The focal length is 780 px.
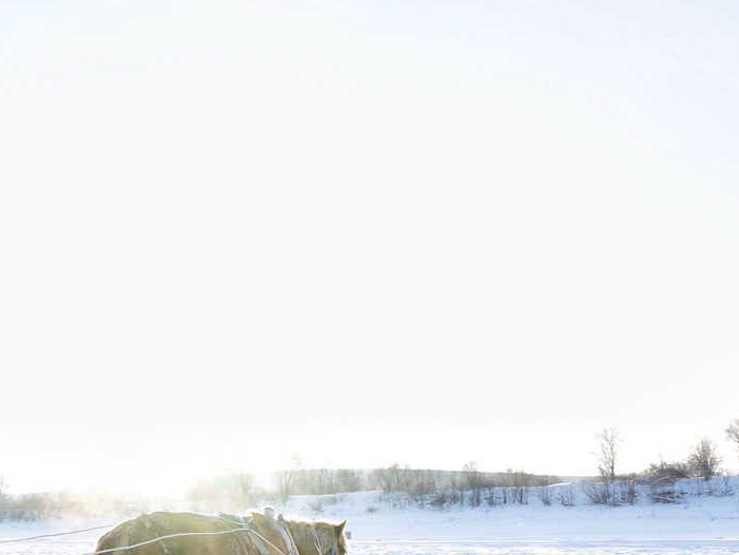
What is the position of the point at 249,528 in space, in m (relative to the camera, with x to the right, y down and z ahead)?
(-1.01, 2.11, 6.17)

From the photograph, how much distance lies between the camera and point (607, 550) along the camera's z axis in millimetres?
18641

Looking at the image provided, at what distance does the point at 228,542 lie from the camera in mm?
5922

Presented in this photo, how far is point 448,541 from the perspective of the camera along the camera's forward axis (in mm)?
21872

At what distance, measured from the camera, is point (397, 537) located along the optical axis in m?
24.5

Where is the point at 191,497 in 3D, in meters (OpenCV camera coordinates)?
(-7.41, 9.21, 30.43)

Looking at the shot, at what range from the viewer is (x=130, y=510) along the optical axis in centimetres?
2508

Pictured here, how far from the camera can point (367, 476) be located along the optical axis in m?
42.4

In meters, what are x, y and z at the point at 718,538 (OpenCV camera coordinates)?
(8.50, 6.90, 21.20)

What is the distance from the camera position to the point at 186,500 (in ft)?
97.2

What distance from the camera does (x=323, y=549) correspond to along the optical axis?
269 inches

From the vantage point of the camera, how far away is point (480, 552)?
18231mm
